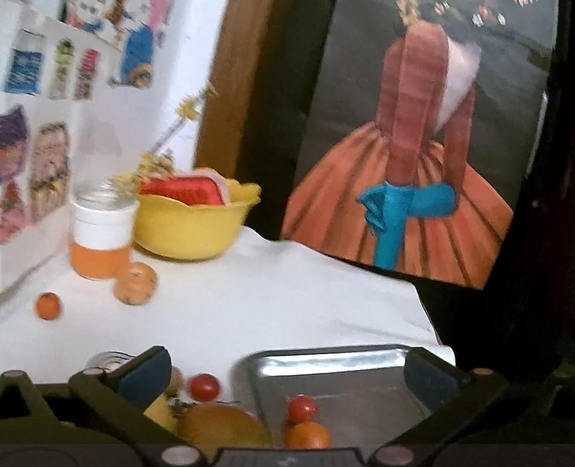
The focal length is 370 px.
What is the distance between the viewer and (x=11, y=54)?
209mm

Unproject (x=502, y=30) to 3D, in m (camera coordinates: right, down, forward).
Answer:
(0.544, -0.532, 0.710)

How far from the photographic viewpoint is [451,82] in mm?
761

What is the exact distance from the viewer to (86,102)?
14.26 inches

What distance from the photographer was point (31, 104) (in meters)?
0.260

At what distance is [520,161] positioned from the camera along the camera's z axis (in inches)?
31.84

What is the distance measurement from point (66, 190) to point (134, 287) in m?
0.143

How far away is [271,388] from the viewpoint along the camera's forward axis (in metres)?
0.296

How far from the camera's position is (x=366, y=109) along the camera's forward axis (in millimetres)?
792

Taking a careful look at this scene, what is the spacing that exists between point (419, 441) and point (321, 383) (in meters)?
0.270

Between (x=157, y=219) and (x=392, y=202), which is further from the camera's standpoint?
(x=392, y=202)

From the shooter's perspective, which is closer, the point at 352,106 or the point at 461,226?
the point at 352,106

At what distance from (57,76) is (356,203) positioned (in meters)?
0.699

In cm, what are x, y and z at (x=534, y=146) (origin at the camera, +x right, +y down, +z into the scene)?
(65.6, -24.6, 79.5)

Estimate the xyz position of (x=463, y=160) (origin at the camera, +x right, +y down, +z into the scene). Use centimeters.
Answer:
(43.2, -18.6, 81.8)

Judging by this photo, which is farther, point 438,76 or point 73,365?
point 438,76

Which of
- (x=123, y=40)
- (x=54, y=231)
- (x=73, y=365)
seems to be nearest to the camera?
(x=73, y=365)

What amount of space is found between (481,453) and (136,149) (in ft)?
1.902

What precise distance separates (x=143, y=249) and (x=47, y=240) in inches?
6.76

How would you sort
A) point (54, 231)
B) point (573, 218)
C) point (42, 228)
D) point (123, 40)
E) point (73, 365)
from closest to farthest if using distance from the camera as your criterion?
point (73, 365), point (42, 228), point (54, 231), point (123, 40), point (573, 218)

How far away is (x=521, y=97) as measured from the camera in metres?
0.759

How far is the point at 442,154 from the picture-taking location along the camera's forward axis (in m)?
0.815

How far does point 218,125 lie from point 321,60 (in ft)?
1.056
